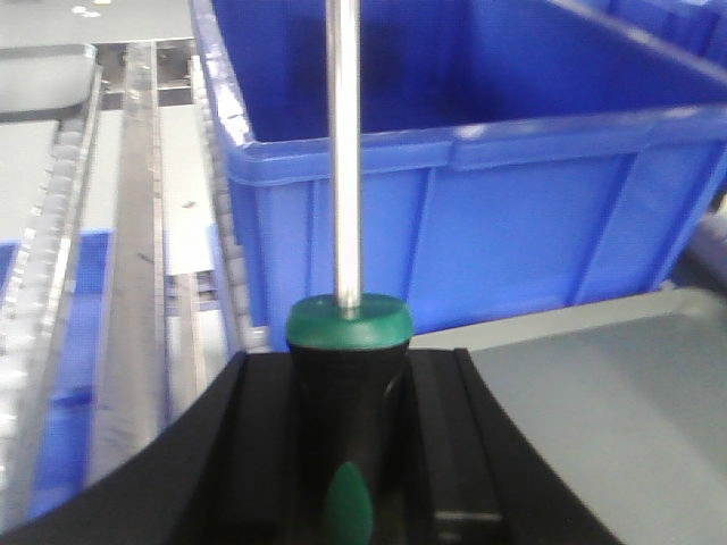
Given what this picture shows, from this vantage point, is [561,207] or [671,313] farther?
[671,313]

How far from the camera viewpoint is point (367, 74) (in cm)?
74.5

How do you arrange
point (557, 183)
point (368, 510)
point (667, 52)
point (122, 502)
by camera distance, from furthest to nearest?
point (667, 52), point (557, 183), point (368, 510), point (122, 502)

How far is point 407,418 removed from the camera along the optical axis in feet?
0.326

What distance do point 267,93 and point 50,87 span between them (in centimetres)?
30.0

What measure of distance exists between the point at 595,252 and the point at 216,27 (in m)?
0.332

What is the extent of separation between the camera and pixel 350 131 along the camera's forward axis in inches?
4.32

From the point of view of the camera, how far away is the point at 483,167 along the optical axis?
0.308m

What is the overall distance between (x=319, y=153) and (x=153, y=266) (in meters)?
0.214

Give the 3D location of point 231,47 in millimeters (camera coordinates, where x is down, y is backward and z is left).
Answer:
(-241, -671, 143)

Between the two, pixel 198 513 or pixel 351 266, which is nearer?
pixel 198 513

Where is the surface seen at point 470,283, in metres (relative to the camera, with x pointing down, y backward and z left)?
(0.024, -0.382, -0.082)

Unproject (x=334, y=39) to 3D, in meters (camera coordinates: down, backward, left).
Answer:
(-0.041, -0.110, 0.003)

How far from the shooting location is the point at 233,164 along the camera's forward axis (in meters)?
0.289

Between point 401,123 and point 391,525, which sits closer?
point 391,525

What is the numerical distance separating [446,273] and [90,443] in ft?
0.766

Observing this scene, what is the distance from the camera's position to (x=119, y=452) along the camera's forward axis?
0.998 ft

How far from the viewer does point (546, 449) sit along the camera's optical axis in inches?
13.25

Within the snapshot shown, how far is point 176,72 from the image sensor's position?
0.967m

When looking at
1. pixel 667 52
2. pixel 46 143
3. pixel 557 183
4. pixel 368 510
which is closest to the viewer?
pixel 368 510

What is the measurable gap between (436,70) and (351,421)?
0.724 meters

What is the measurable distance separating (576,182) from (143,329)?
29.7 centimetres

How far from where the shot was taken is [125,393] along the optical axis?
335 millimetres
